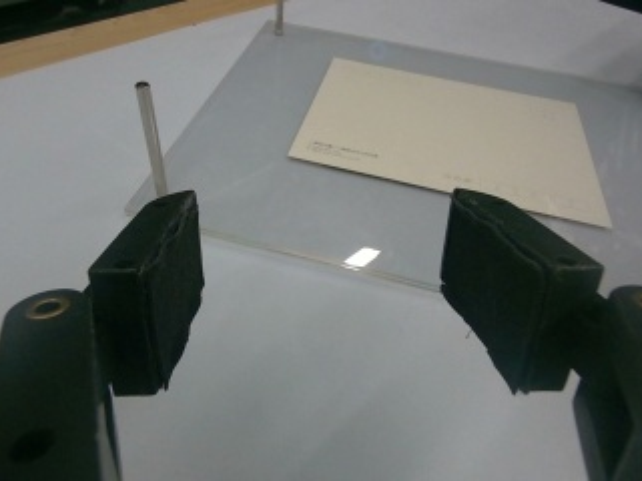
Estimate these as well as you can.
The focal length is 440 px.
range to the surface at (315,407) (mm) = 167
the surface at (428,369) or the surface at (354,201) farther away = surface at (354,201)
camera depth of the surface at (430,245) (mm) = 230
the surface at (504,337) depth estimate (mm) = 86
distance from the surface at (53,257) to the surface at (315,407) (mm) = 141
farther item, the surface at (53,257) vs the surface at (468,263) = surface at (53,257)
